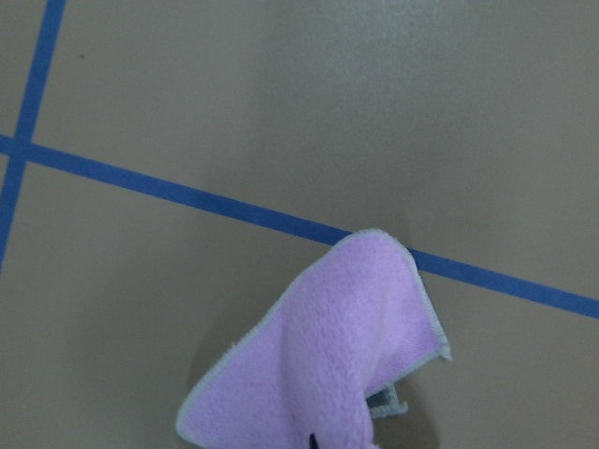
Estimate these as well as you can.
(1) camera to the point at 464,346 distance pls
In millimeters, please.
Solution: Somewhere near 240 mm.
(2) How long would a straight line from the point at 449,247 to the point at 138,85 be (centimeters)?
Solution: roughly 19.0 cm
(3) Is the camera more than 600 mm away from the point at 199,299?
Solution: No.
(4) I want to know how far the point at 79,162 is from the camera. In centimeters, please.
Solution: Roughly 23.5 cm from the viewpoint.
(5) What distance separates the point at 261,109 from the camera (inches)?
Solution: Estimated at 9.2 in.
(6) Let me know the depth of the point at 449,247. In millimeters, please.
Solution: It's 237 mm away.
